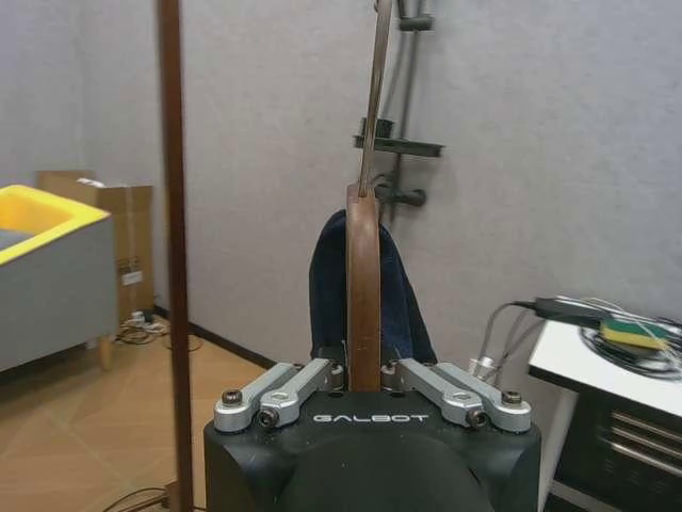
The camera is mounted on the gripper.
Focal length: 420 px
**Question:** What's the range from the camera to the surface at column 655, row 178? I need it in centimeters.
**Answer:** Around 107.8 cm.

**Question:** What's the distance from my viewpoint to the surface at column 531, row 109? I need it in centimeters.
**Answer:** It's about 120.3 cm away.

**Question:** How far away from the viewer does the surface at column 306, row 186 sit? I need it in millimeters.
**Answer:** Around 1703 mm.

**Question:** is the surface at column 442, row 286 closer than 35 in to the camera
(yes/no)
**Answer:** No

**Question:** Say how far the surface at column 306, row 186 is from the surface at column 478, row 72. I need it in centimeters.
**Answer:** My estimate is 76.1 cm.

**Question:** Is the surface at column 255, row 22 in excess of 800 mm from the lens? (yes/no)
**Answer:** Yes

